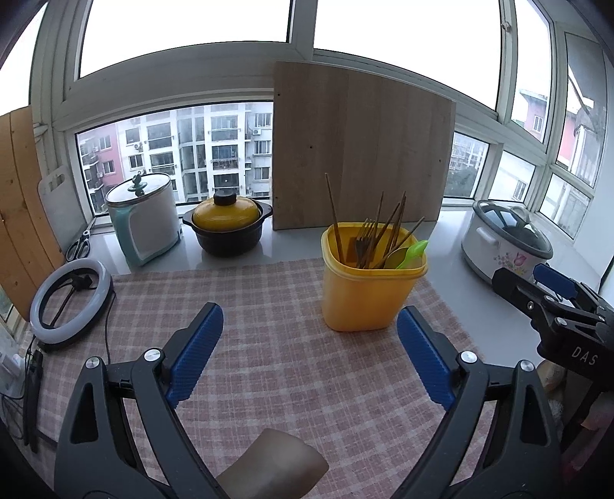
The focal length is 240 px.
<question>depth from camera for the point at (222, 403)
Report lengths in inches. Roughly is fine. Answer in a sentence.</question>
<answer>I'd estimate 9in.</answer>
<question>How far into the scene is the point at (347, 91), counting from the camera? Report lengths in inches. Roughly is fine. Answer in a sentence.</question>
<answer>The camera is 19in from the point at (347, 91).</answer>
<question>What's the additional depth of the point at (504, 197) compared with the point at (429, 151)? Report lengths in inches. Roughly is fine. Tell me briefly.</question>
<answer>Roughly 16in.</answer>
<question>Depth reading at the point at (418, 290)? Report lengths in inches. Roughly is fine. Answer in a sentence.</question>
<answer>That's 17in.</answer>
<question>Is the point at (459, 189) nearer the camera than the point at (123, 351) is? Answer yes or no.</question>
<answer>No</answer>
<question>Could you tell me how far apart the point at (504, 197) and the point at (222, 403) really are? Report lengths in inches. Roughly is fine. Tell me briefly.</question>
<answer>About 61in, straight-line.</answer>
